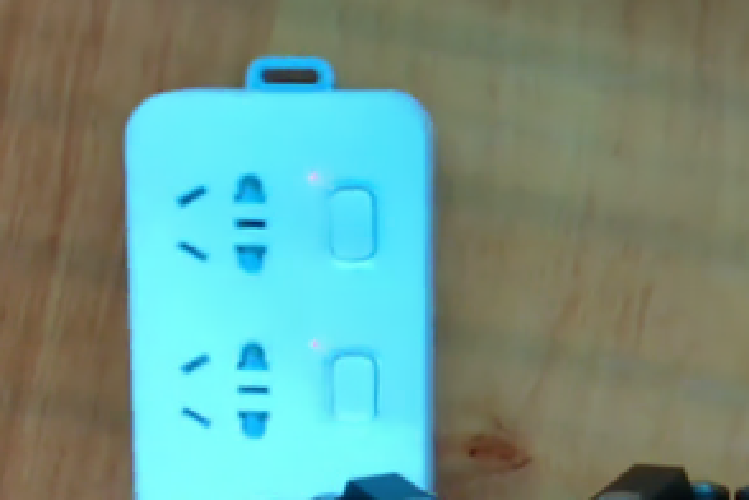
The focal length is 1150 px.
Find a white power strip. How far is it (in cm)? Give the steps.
Position in the image: (281, 164)
Edges: (130, 322), (430, 313)
Size in the image = √((430 - 130)² + (322 - 313)²) = 300 px
True size ≈ 7.5 cm
Depth = focal length × true size / size in the image = 1150 × 7.5 / 300 = 28.8 cm
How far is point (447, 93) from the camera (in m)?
0.313
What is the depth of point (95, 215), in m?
0.313
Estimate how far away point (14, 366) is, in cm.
31.7
